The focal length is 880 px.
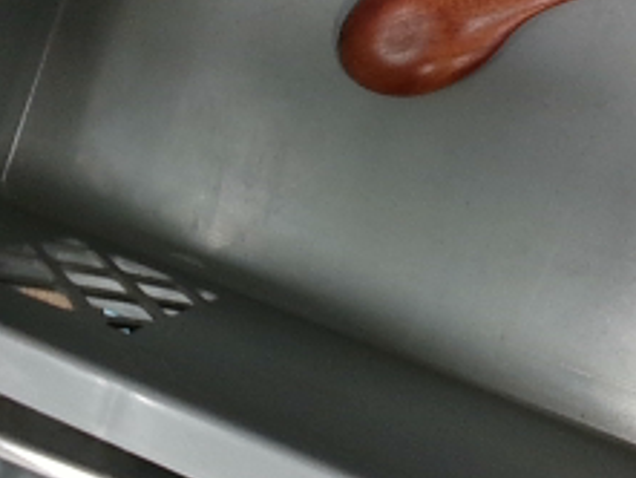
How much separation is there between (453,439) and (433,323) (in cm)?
6.7

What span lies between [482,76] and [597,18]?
4.3 cm

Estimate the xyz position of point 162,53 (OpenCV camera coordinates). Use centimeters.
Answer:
(-5.8, -7.0, 33.1)

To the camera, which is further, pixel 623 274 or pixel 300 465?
pixel 623 274

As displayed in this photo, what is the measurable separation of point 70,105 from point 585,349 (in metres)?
0.210

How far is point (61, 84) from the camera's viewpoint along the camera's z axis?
0.340 m

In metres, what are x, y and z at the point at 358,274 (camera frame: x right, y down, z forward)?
(0.015, 0.013, 0.317)

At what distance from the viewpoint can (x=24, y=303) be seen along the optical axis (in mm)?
238

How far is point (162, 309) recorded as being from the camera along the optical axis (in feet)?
0.906

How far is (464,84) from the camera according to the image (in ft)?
1.005

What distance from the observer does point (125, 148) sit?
1.101 feet

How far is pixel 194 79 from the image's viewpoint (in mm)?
329

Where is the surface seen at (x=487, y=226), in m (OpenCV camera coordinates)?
(0.060, -0.005, 0.306)

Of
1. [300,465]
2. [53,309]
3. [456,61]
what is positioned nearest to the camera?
[300,465]

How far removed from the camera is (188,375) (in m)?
0.227

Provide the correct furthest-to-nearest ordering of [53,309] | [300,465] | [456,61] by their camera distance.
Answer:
1. [456,61]
2. [53,309]
3. [300,465]

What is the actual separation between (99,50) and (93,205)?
0.194 feet

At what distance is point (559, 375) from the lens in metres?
0.303

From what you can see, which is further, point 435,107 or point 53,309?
point 435,107

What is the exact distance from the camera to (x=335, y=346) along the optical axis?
30.0 cm

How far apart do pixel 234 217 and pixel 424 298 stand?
0.076 m

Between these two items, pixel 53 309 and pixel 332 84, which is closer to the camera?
pixel 53 309

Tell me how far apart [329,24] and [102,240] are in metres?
0.117
